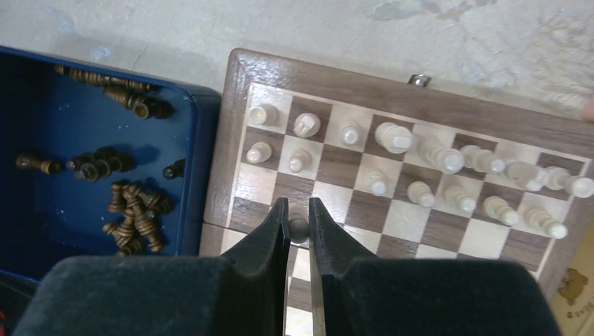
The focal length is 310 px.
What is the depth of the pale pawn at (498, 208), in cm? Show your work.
Physical size ≈ 2.7 cm
Opposite edges: (484, 201), (519, 219)
Size in pixels = √((519 - 484)² + (219 - 201)²) = 39 px
Distance from the camera = focal length · physical size / size in pixels = 310 · 2.7 / 39 = 21.5 cm
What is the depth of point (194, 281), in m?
0.03
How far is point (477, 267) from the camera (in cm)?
3.3
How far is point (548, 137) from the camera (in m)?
0.21
